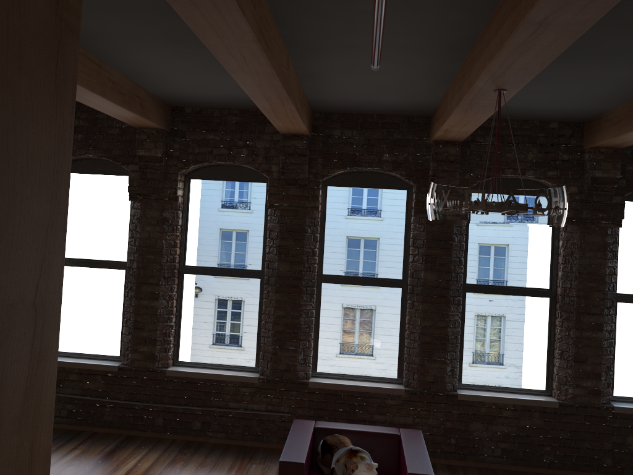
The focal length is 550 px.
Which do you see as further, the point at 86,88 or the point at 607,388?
the point at 607,388

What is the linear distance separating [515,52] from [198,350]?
14.5ft

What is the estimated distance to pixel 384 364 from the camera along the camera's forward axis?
5.59 m

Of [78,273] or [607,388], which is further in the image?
[78,273]

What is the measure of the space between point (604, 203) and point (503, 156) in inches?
41.3

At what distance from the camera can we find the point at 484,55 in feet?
9.81

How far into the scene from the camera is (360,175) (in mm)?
5660

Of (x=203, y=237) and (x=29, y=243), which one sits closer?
(x=29, y=243)

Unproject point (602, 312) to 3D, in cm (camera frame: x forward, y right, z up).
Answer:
(527, 275, -97)

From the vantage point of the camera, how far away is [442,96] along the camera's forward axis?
15.1 feet

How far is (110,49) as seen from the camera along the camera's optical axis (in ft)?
12.6

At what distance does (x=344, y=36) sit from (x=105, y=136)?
11.1ft

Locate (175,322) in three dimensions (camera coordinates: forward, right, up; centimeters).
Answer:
(578, -148, -116)

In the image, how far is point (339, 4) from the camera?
2.83 metres

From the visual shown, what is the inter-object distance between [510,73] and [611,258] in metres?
3.19

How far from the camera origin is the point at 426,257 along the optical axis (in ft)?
17.8

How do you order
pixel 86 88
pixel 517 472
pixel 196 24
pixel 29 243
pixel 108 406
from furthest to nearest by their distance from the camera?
pixel 108 406 → pixel 517 472 → pixel 86 88 → pixel 196 24 → pixel 29 243

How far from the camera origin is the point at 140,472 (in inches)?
188

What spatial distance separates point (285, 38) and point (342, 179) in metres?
2.43

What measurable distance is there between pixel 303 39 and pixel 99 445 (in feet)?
14.2

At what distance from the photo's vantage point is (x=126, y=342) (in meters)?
5.70

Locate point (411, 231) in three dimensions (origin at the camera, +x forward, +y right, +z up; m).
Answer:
(5.53, 0.96, -0.20)

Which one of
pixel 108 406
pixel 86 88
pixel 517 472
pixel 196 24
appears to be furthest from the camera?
pixel 108 406
